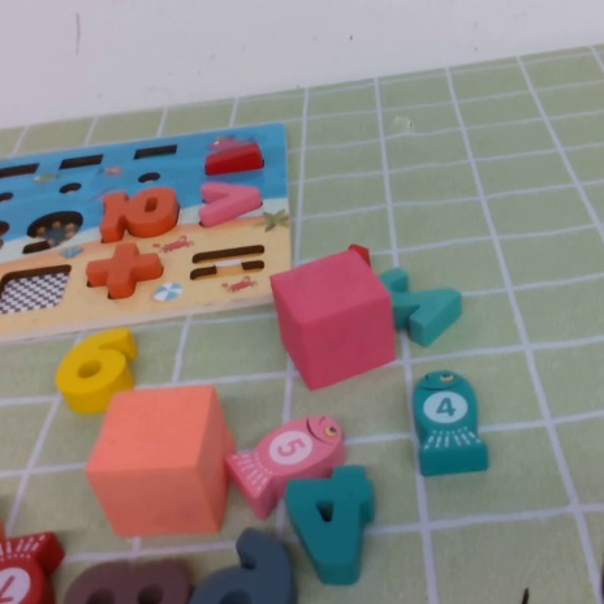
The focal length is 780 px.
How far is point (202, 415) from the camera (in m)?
0.26
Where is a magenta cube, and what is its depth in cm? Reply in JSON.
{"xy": [333, 318], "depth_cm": 29.4}
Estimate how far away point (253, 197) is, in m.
0.42
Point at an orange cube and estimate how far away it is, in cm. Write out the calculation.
Location: (160, 458)
Edges: (157, 389), (164, 535)
Size in the image = sqrt((164 - 157)**2 + (535 - 389)**2) = 146 px
Real size ~ 5.0 cm
Distance = focal length * real size / size in the image = 780 * 5.0 / 146 = 26.7 cm
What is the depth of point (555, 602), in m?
0.23
